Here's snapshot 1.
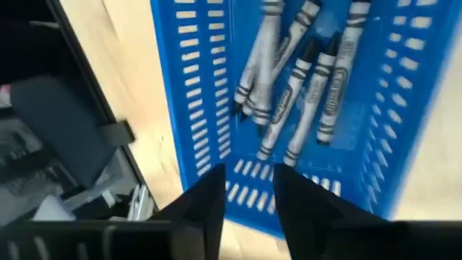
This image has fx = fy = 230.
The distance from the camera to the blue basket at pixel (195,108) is 14.2 centimeters.
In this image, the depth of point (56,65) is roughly 25.3 centimeters.
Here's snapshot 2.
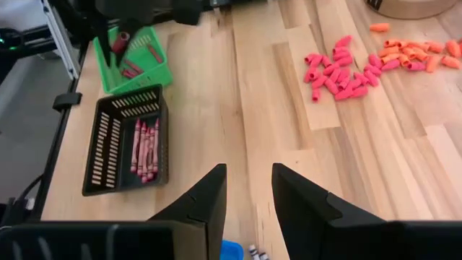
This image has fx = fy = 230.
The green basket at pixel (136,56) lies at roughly 47.8 centimeters from the camera.
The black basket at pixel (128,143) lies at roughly 38.4 centimeters from the camera.
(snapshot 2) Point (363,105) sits 33.0 centimeters from the camera.
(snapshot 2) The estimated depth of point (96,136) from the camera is 34.7 centimeters.
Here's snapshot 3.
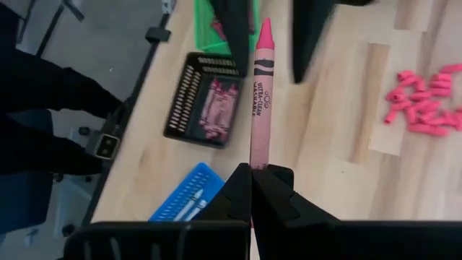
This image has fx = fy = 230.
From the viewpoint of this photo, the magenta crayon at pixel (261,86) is 10.0 centimeters away.
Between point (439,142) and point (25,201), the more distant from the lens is point (25,201).
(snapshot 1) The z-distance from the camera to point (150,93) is 21.2 centimeters.
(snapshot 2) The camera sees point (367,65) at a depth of 35.2 centimeters.
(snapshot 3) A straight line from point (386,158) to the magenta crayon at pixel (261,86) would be 32.5 centimeters long.
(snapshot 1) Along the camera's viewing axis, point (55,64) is 25.3 centimeters out.
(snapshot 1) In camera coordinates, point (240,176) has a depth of 17.0 centimeters.
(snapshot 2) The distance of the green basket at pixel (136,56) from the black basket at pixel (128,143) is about 19.8 centimeters.
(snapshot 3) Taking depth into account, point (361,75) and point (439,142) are 14.4 centimeters apart.
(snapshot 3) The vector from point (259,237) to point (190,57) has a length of 37.5 centimeters.
